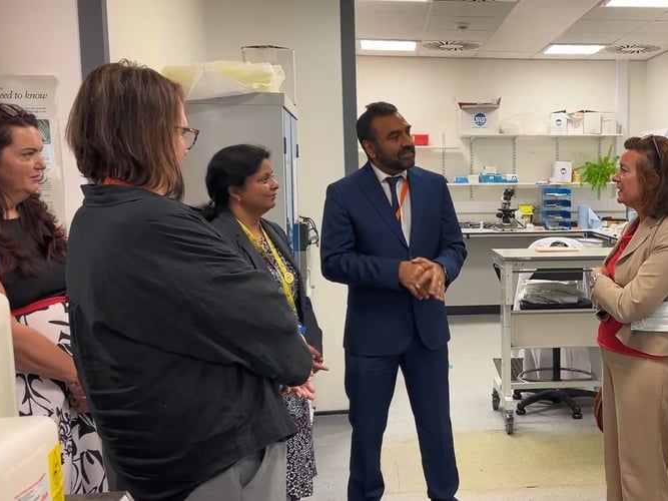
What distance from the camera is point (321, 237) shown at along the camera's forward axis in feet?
6.48

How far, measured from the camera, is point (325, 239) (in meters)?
1.94

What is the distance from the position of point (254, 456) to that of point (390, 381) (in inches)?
38.0

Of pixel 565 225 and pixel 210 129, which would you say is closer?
pixel 210 129

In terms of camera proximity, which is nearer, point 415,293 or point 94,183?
point 94,183

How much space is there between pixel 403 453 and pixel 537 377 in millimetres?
1130

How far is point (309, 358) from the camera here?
3.48 feet

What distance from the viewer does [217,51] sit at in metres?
2.97

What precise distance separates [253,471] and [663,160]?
1.51m

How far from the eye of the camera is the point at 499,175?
5.59 meters

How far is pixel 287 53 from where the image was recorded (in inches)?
104

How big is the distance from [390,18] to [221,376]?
4.08m

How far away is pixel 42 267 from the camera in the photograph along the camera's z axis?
131 cm

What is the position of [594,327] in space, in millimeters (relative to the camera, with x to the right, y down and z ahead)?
(1421, 418, 2915)

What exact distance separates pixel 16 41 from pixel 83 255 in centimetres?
99

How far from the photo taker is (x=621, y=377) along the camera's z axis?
176cm

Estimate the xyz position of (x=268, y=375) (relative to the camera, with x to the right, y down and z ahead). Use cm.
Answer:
(-12, 22, 98)

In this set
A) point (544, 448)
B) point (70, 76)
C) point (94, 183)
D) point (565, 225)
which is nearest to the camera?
point (94, 183)

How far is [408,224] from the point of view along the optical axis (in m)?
1.93

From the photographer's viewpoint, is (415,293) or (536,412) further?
(536,412)

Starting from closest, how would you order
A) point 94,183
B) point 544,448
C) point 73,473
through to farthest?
point 94,183 < point 73,473 < point 544,448

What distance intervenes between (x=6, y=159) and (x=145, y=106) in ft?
1.61

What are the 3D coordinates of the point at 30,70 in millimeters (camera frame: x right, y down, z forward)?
(-849, -503, 1544)
